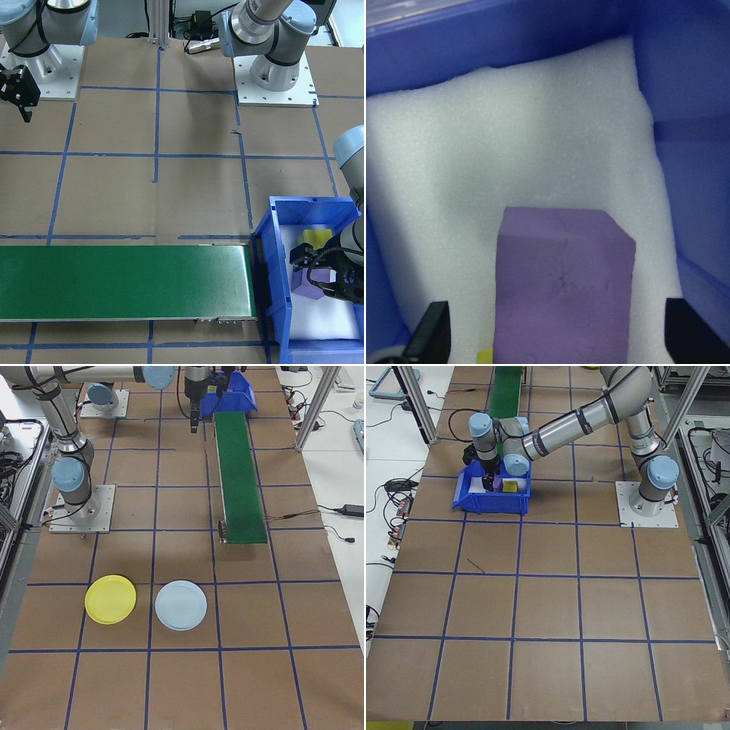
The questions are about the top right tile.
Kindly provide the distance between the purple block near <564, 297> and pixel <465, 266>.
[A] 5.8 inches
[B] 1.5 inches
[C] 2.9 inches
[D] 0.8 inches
[C]
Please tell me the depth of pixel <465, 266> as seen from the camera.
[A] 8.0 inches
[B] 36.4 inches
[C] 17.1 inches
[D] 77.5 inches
[A]
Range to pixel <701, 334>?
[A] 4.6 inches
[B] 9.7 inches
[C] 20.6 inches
[A]
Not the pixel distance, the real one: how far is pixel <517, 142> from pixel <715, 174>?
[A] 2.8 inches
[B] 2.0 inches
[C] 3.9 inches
[C]
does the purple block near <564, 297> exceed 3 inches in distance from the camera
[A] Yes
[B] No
[A]
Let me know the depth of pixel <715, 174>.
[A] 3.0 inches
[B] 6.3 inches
[B]
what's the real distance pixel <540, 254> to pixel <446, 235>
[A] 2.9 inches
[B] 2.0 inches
[A]
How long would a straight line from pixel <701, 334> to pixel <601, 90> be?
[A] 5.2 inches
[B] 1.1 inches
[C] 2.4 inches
[A]
